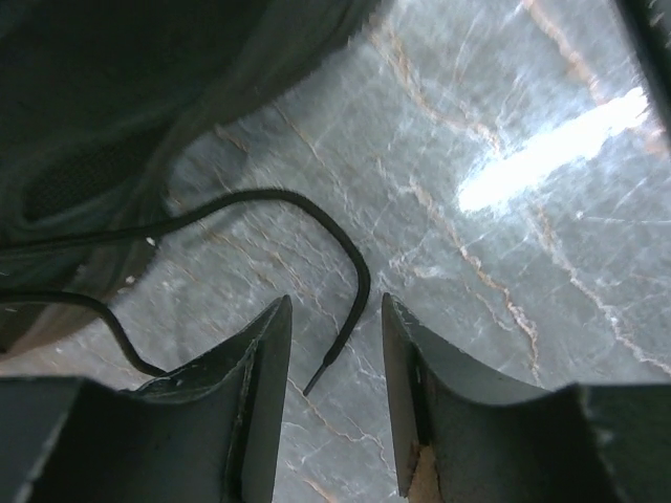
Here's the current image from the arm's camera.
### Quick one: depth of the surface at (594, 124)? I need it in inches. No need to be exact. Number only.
5

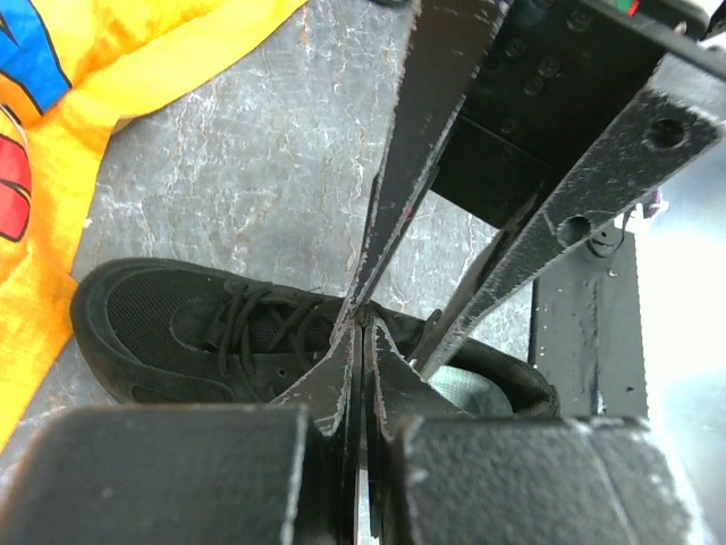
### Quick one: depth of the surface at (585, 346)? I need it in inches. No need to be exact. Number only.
15

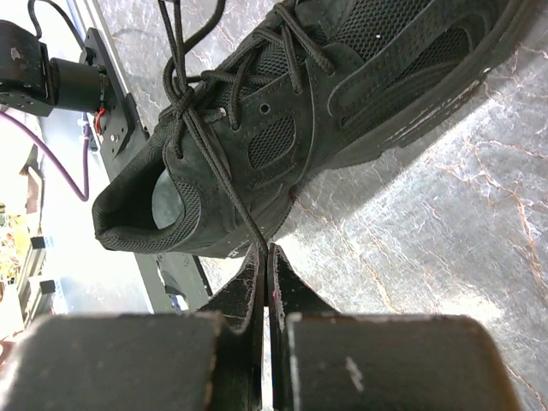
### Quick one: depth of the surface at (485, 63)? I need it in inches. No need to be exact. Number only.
6

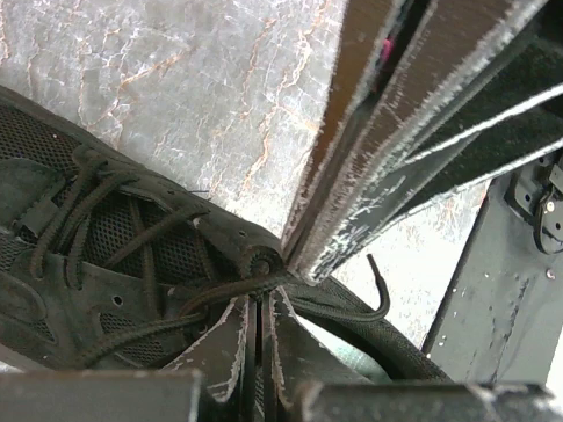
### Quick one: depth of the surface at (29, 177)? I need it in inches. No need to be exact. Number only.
6

